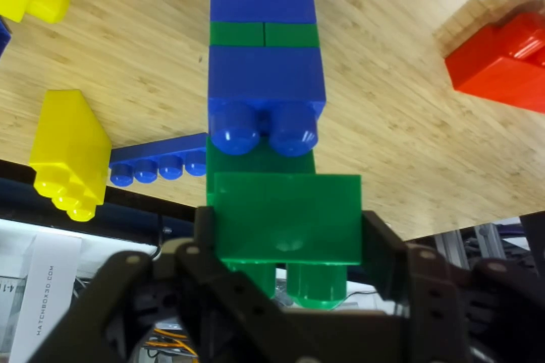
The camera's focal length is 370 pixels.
An arrow drawn on the photo from the yellow brick at pixel column 72, row 145 to the four-studded blue block at pixel column 171, row 155 points which way horizontally, right or left?

Right.

The four-studded blue block at pixel column 171, row 155 would end up on which side, left or right, if the picture were turned through 360°?

Left.

Would the yellow brick at pixel column 72, row 145 sit on the right once the photo is rotated through 180 degrees?

Yes.

If a photographer sorted just the blue brick at pixel column 265, row 79 and the four-studded blue block at pixel column 171, row 155 into near and far layers, would the blue brick at pixel column 265, row 79 go in the foreground or the background?

The foreground.

Once the picture is rotated 180 degrees, which would have the smaller top-origin y pixel value, the four-studded blue block at pixel column 171, row 155 or the blue brick at pixel column 265, row 79?

The four-studded blue block.

